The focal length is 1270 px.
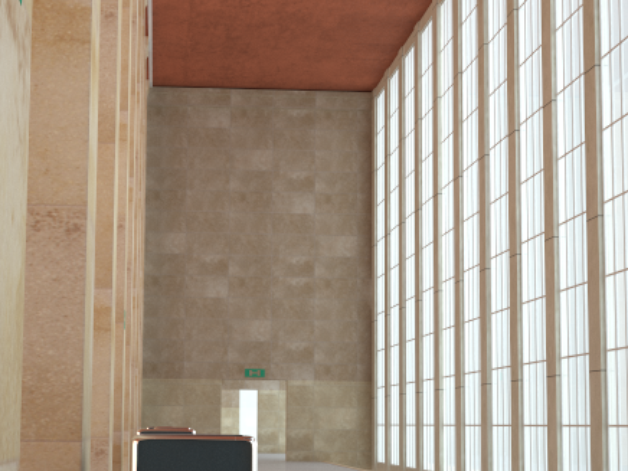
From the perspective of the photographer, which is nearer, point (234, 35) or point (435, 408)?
point (435, 408)

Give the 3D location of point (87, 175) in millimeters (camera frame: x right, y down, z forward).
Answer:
(-2009, -535, 11207)

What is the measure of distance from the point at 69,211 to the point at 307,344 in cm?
4803

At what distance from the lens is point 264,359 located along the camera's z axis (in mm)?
58489

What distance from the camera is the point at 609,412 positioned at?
2873 cm

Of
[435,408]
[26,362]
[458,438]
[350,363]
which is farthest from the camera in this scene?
[350,363]

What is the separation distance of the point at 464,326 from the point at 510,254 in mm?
6191

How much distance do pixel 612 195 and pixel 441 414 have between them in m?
17.7

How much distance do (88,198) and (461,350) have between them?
104 ft

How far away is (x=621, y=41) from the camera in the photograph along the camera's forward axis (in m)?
28.7

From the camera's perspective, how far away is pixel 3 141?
16.7 feet

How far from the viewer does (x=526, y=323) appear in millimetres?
35291

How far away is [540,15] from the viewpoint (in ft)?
114

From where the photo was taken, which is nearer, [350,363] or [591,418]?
[591,418]

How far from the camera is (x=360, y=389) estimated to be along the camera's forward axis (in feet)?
193

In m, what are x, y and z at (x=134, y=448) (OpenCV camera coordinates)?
(-1.49, 1.77, 10.47)

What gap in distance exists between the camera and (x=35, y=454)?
425 inches

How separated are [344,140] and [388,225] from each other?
20.9 feet

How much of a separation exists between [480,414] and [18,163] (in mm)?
35400

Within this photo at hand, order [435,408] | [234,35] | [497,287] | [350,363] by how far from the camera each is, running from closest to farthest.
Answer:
[497,287] < [435,408] < [234,35] < [350,363]

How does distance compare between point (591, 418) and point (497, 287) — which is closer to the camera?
point (591, 418)

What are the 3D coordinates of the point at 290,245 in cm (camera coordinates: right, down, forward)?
(-113, 48, 5943)

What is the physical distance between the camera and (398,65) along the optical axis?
54.7 meters
